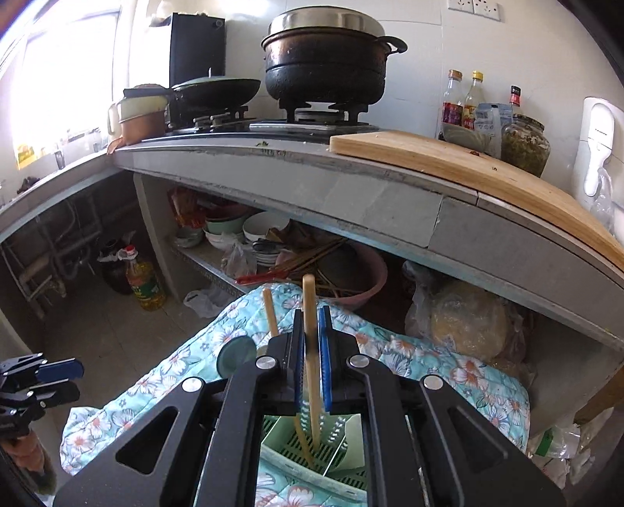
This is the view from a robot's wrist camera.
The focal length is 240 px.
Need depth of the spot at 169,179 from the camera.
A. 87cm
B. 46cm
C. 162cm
B. 46cm
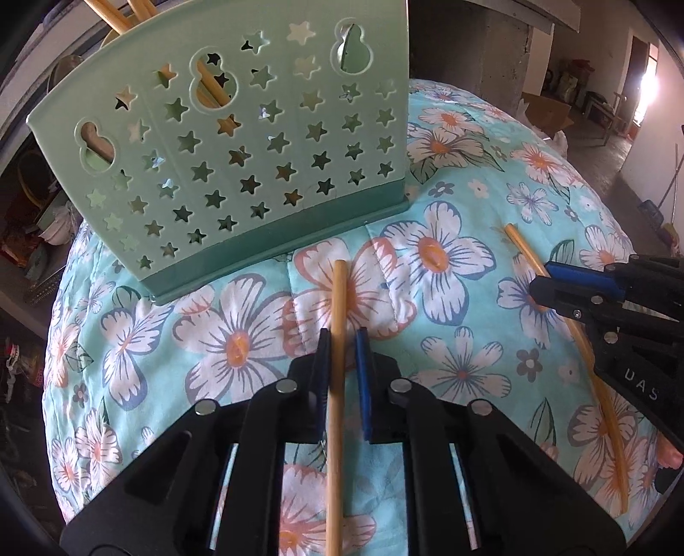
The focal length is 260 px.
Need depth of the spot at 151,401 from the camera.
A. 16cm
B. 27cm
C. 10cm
C. 10cm
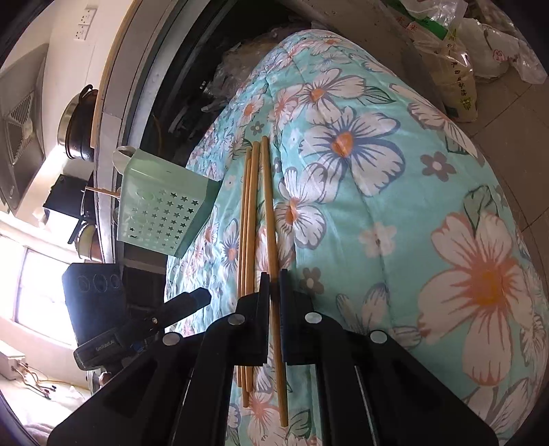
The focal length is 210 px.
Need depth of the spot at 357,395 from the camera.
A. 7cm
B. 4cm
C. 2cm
B. 4cm
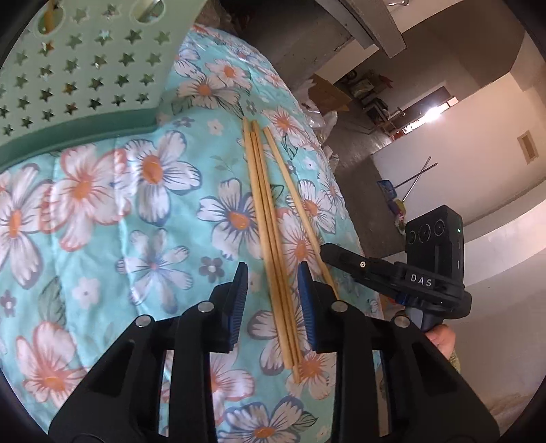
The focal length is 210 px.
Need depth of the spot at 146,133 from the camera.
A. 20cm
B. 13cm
B. 13cm
